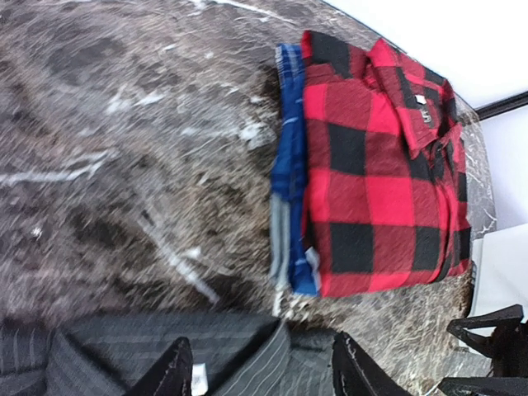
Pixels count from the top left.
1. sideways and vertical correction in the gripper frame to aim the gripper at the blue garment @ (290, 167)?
right by 0.9in; up by 0.9in
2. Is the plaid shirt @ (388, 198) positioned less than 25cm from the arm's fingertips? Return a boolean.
true
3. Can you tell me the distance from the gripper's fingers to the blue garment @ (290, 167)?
about 5.8in
